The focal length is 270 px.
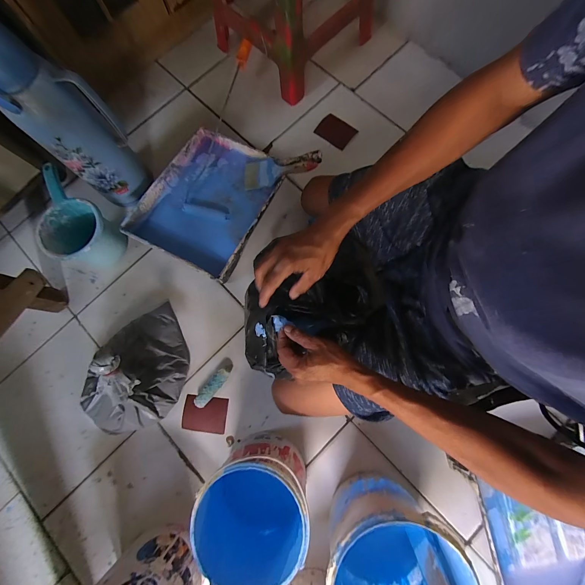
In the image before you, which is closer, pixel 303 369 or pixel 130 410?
pixel 303 369

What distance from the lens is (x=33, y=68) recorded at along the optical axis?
0.42m

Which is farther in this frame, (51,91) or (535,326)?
(51,91)

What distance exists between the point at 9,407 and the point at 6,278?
30.8cm

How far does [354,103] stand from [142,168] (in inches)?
23.46

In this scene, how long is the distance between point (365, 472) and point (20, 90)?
2.988 ft

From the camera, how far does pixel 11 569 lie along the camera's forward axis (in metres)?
0.56

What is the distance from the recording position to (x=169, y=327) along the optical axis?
64.2cm

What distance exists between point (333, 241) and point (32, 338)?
76.2cm

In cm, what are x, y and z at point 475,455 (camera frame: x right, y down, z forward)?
(19.1, 17.0, 28.4)

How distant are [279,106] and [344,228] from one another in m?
0.62

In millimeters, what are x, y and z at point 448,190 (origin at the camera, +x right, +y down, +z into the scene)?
(252, -164, 439)

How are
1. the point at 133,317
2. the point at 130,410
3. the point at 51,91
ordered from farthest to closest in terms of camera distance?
the point at 133,317
the point at 130,410
the point at 51,91

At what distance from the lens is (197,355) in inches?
25.11

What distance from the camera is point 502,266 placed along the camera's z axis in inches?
10.42

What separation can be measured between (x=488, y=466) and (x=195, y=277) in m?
0.63

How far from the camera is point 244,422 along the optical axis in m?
0.61

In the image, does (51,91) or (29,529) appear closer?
(51,91)

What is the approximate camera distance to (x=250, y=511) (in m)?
0.55

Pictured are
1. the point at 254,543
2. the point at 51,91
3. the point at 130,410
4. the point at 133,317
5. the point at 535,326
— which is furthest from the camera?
the point at 133,317

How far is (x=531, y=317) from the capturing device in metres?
0.23

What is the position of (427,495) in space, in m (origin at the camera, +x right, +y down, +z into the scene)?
(0.278, 0.418, 0.559)

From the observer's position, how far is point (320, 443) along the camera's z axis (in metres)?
0.59
